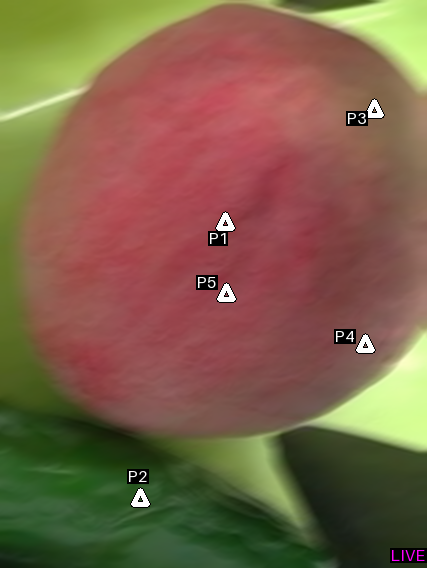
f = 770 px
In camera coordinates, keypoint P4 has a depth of 4.5 in.
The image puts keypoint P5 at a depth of 4.2 in.
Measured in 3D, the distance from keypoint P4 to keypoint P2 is 1.7 in.
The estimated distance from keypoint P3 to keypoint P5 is 1.3 in.
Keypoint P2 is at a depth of 5.0 in.
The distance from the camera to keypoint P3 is 4.2 in.
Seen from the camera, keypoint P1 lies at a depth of 4.1 in.
